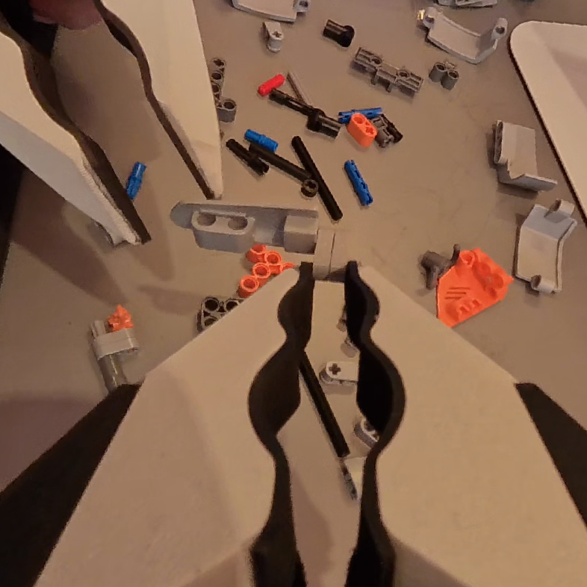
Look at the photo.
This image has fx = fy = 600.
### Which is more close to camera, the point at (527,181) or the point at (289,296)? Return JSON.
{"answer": "point at (289,296)"}

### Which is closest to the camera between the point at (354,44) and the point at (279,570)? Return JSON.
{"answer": "point at (279,570)"}

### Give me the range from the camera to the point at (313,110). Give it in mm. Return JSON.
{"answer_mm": 298}

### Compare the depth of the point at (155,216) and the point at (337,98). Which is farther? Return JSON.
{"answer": "point at (337,98)"}

